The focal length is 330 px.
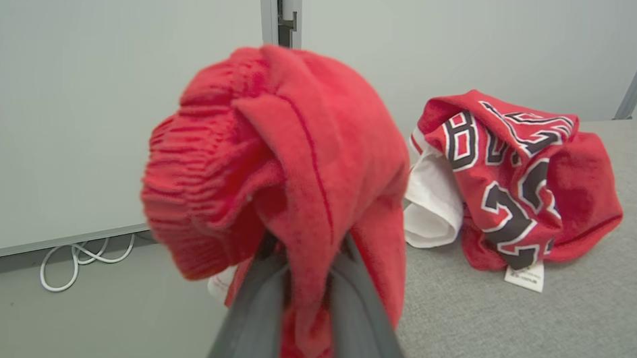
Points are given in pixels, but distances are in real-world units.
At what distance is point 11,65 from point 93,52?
0.424 feet

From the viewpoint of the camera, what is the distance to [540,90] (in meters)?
0.899

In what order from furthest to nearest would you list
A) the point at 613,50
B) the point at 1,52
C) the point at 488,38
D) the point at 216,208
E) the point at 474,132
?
the point at 613,50 > the point at 488,38 > the point at 1,52 > the point at 474,132 > the point at 216,208

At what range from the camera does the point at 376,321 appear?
0.063 metres

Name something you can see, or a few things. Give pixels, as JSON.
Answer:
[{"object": "red fabric", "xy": [298, 176]}]

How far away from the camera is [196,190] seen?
0.068 m

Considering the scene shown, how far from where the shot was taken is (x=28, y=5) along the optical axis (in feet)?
1.600

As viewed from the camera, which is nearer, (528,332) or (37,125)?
(528,332)

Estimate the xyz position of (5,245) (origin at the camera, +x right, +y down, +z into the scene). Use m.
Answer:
(-0.659, 0.138, 0.649)

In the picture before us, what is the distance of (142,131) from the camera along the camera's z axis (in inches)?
24.97

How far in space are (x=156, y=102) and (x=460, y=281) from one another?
0.600 metres

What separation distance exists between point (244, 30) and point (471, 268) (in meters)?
0.557

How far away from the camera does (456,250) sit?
26.9cm

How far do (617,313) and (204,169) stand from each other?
0.925 ft

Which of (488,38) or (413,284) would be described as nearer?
(413,284)

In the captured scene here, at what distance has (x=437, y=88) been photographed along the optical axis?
0.798m

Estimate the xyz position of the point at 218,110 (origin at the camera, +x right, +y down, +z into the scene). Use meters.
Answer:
(-0.023, -0.016, 0.076)

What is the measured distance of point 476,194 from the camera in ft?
0.767
